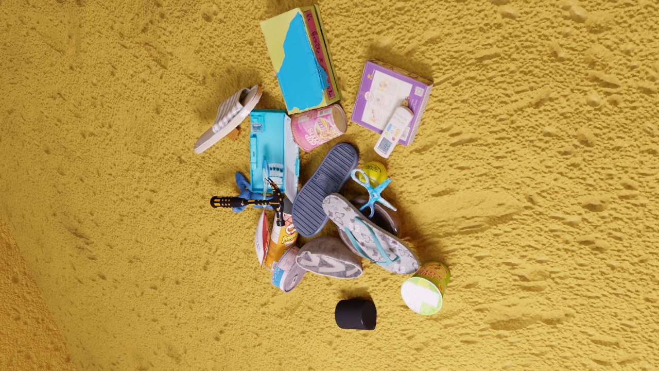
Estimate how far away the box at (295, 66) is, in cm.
107.5
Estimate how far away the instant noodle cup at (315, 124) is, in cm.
110.9
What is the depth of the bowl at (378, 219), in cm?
114.6
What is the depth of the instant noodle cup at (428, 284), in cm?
110.3
